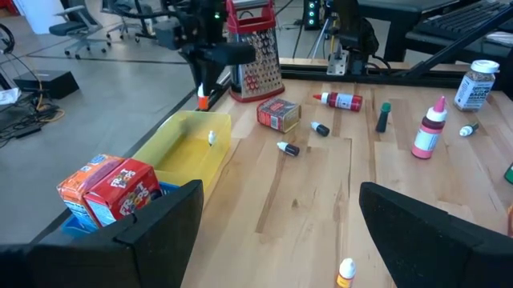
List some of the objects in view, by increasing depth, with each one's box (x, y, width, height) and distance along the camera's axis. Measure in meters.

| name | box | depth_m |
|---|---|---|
| blue plastic bin | [61, 215, 30, 23] | 0.320 |
| pink icing bottle | [411, 96, 36, 63] | 0.382 |
| small black bottle | [277, 142, 23, 14] | 0.444 |
| clear spice jar | [454, 60, 45, 52] | 0.461 |
| small black bottle | [311, 122, 19, 15] | 0.470 |
| yellow plastic bin | [132, 111, 99, 79] | 0.494 |
| red bottle | [313, 92, 49, 20] | 0.516 |
| office chair | [49, 0, 62, 59] | 3.006 |

